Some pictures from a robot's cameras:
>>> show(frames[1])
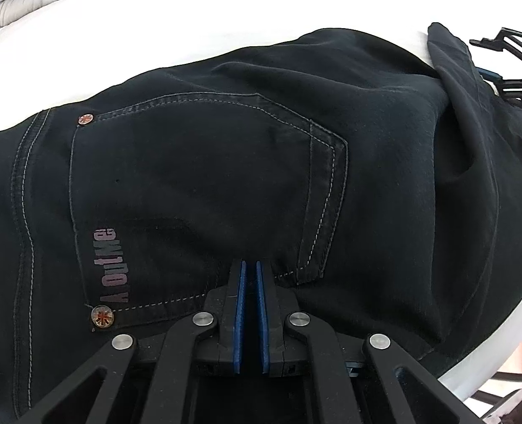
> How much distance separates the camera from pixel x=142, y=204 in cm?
13.1
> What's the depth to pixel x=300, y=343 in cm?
7.5
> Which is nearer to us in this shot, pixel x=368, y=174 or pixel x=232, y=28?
pixel x=368, y=174
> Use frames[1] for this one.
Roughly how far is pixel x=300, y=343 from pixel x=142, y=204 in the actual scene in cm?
10.6
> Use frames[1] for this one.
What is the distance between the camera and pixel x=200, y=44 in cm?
23.7
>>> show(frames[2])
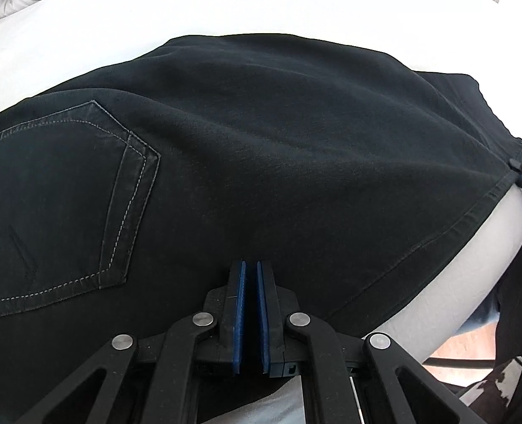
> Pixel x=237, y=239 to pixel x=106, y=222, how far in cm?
7.0
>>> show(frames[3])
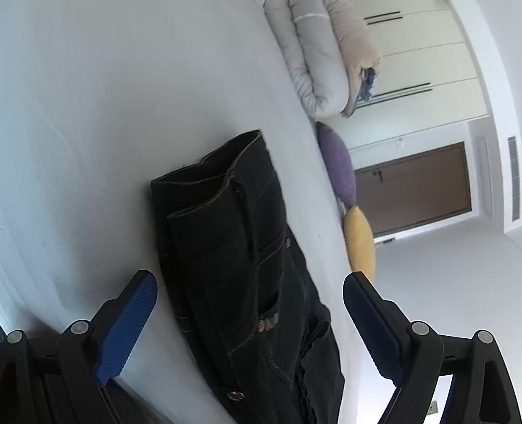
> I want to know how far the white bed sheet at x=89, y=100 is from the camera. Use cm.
12.8
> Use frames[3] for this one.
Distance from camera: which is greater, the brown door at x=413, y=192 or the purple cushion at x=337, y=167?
brown door
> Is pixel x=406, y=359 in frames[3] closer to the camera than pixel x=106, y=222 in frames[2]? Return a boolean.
True
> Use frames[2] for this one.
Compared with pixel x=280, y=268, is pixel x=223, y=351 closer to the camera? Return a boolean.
True
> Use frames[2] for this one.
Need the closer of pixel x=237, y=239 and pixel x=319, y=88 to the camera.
pixel x=237, y=239
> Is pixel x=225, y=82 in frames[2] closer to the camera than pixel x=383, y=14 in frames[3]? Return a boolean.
True
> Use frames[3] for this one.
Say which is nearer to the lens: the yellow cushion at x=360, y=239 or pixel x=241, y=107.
pixel x=241, y=107
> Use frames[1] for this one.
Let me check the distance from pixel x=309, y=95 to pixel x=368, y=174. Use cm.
6.6
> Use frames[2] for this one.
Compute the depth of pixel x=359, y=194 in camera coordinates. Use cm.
14.4
